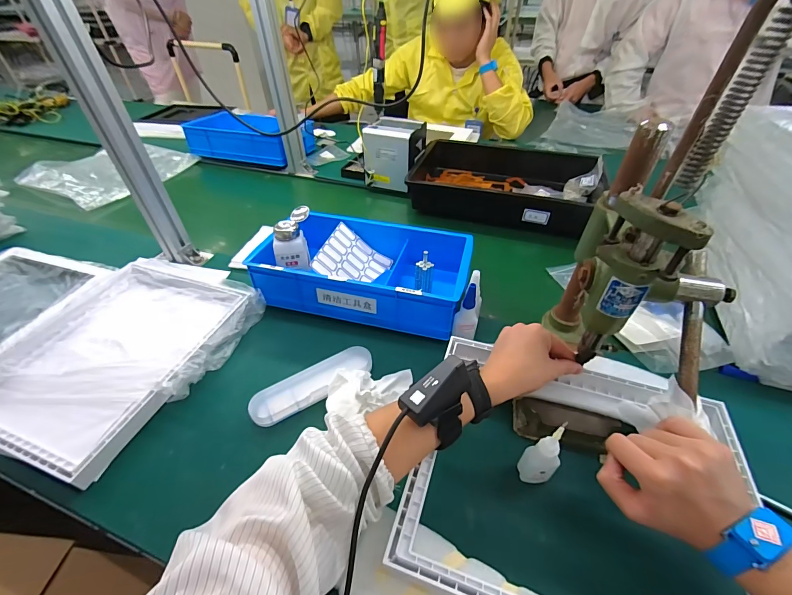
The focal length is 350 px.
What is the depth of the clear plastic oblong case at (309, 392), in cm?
50.1
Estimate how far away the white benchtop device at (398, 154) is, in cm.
90.8
